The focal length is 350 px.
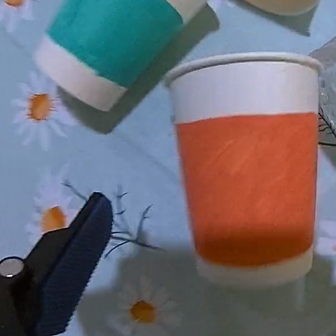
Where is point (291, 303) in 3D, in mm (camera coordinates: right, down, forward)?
(66, 79, 179)

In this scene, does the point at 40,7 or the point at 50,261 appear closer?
the point at 50,261

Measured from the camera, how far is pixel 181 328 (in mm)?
191

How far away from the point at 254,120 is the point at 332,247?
0.10 meters

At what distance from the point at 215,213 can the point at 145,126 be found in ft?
0.28

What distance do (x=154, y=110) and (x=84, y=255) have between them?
121 mm

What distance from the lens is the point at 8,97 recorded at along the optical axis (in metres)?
0.23

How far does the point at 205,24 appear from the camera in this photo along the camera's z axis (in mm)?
203

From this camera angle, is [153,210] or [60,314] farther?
[153,210]

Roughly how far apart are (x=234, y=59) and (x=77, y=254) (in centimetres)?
8.6

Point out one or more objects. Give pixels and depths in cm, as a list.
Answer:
- teal-banded cup (124, 20): 15.4 cm
- orange-banded paper cup (250, 166): 12.6 cm

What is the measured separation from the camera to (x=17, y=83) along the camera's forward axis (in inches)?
8.99

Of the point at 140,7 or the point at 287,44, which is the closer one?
the point at 140,7

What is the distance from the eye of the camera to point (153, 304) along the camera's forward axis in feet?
0.64

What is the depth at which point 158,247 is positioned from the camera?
19.8 centimetres

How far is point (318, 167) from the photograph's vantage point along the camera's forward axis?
0.18 m

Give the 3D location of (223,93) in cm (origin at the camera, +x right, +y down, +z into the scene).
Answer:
(2.0, -2.7, 12.5)

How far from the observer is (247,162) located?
12.7cm
